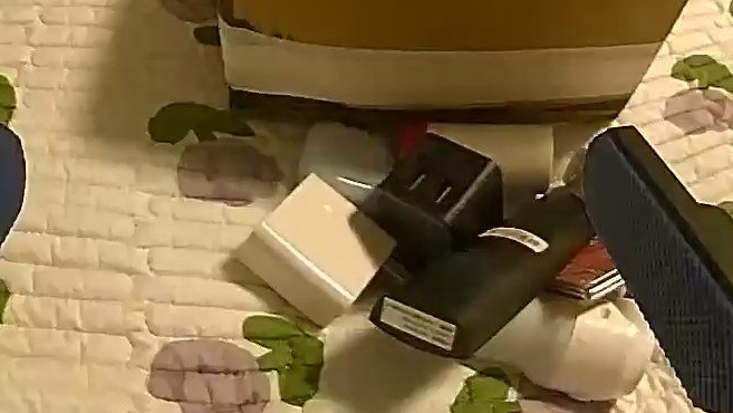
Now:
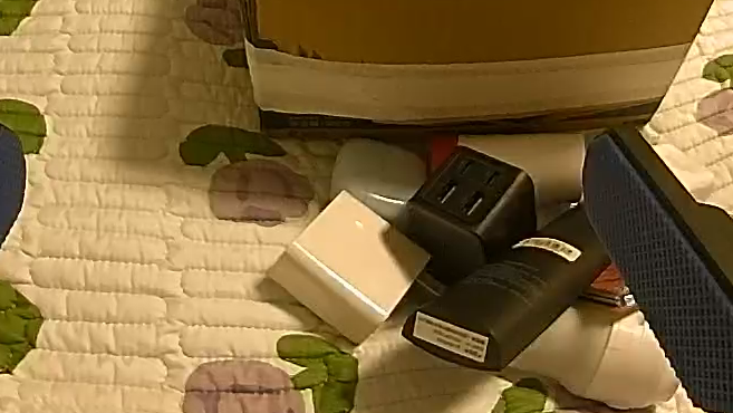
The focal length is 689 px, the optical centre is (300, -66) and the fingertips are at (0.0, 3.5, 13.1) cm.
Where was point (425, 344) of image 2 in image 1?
[392, 330]
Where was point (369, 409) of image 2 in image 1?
[334, 392]
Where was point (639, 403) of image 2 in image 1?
[601, 396]
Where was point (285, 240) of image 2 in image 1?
[252, 221]
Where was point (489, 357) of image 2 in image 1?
[456, 345]
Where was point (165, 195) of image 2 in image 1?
[134, 172]
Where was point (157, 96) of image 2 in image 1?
[129, 71]
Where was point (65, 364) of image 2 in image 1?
[31, 340]
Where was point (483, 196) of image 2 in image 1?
[451, 185]
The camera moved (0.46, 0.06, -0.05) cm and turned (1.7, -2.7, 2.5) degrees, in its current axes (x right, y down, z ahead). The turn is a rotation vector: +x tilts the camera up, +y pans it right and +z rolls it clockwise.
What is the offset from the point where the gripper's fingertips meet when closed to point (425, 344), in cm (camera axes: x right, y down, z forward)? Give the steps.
In image 1: (392, 330)
Lens distortion: too large to triangulate
Estimated depth ≈ 20.5 cm
Right of the camera ≈ 4.3 cm
Down from the camera ≈ 14.2 cm
From the fingertips = (right, down, depth) - fingertips = (4.3, 14.2, 20.5) - (0.0, 3.5, 13.1) = (4.3, 10.7, 7.4) cm
If I closed now, would that point be between the fingertips? no
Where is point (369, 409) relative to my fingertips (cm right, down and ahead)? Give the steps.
In image 1: (334, 392)
Lens distortion: too large to triangulate
Estimated depth ≈ 21.4 cm
Right of the camera ≈ 2.6 cm
Down from the camera ≈ 17.9 cm
From the fingertips = (right, down, depth) - fingertips = (2.6, 17.9, 21.4) - (0.0, 3.5, 13.1) = (2.6, 14.4, 8.3) cm
If I closed now, would that point be between the fingertips? no
